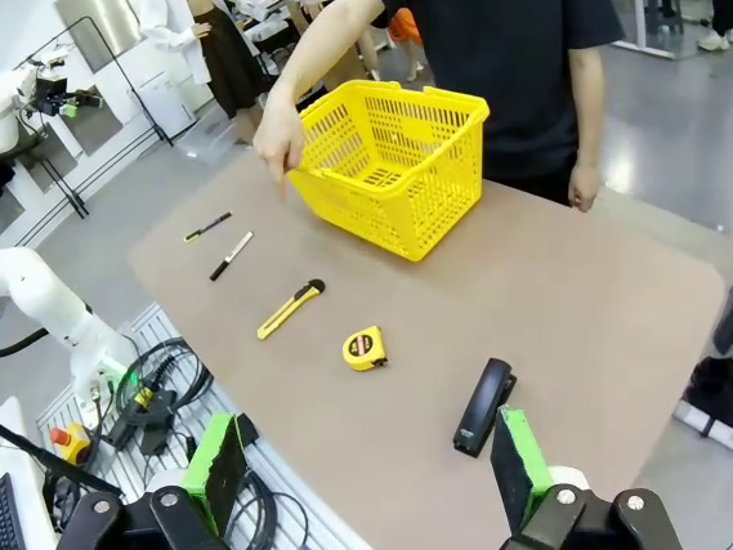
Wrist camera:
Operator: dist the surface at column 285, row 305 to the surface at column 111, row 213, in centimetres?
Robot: Roughly 330.9 cm.
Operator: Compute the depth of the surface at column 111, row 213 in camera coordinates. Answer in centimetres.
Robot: 341.3 cm, roughly.
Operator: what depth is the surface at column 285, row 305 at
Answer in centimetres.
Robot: The camera is 79.2 cm from the surface at column 285, row 305.
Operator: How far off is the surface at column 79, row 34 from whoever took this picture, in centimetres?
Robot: Roughly 315.2 cm.
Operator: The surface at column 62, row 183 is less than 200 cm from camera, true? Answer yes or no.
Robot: No
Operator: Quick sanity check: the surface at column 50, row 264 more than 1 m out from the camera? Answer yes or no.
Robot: Yes
